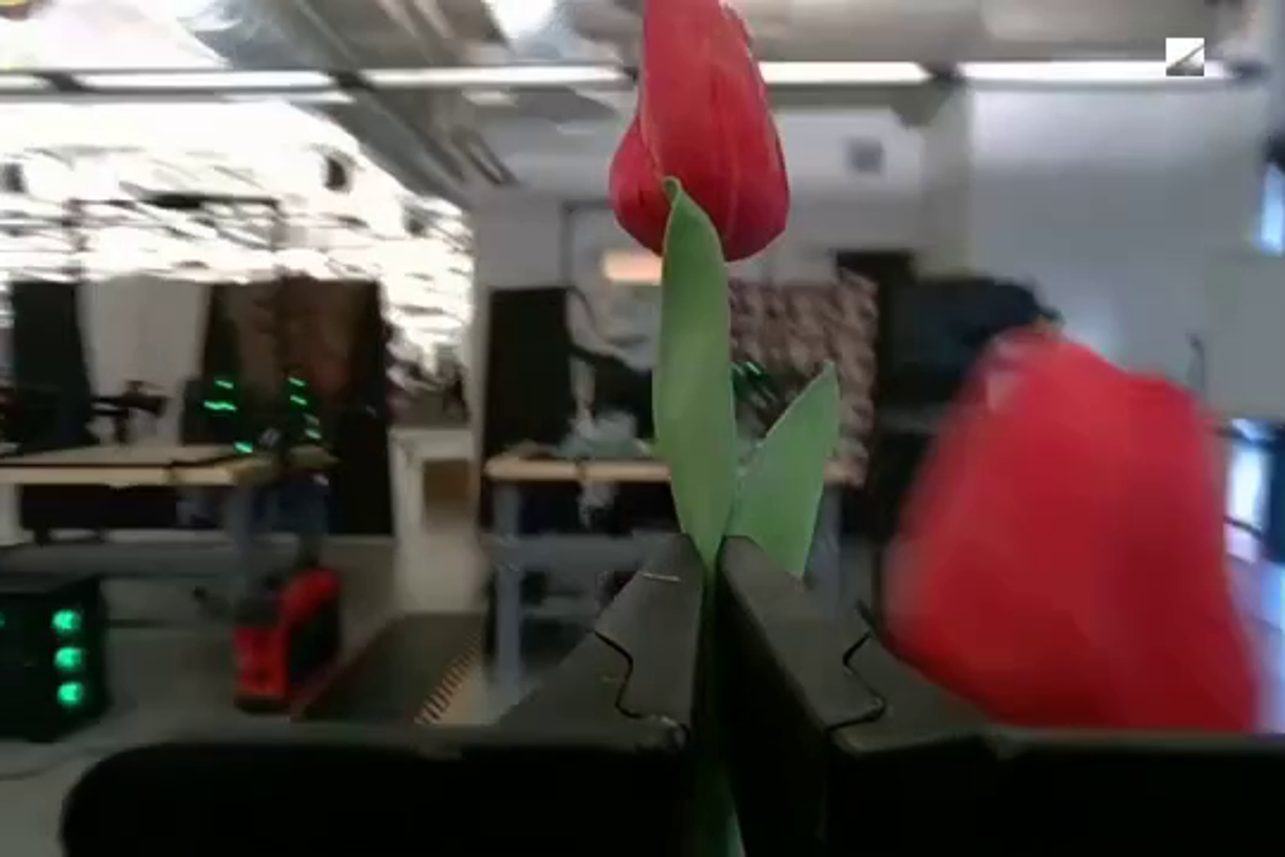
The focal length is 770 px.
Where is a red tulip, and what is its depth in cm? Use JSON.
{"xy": [705, 141], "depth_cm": 11.8}
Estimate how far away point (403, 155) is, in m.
4.078
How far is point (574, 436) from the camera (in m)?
3.026
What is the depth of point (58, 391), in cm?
322.7
